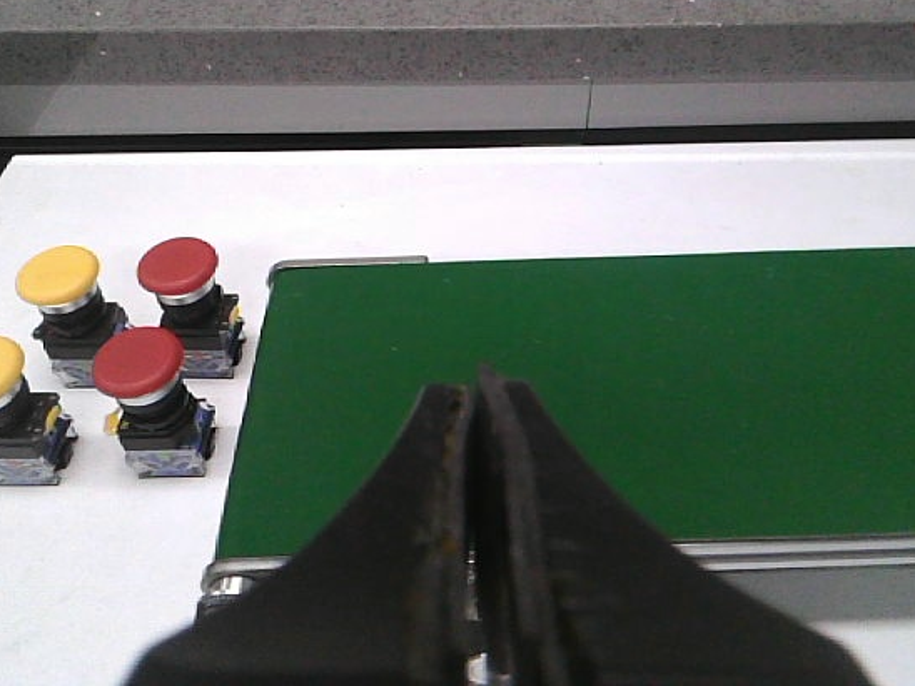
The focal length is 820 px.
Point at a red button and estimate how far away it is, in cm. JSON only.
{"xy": [141, 359], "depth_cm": 35.6}
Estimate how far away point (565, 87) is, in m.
0.556
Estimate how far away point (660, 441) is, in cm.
32.7
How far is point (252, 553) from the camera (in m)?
0.297
